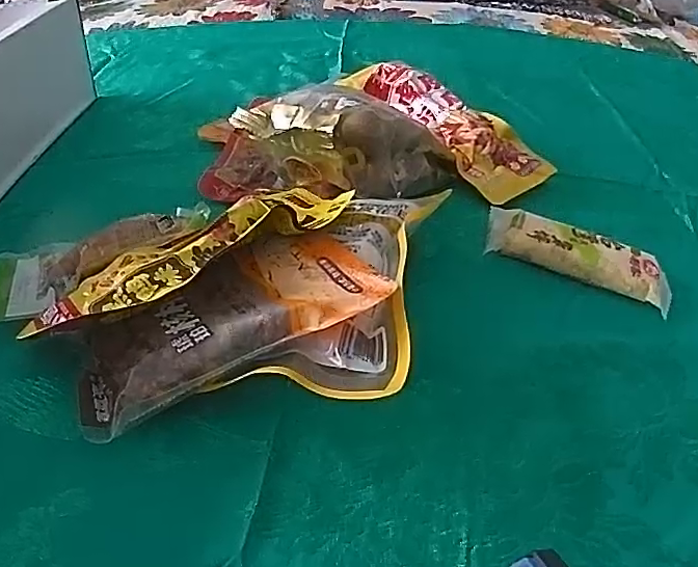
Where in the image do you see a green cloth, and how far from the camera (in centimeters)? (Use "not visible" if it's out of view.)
(326, 539), 20.2 cm
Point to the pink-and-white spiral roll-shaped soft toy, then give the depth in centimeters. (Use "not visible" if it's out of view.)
not visible
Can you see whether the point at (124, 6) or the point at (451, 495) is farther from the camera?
The point at (124, 6)
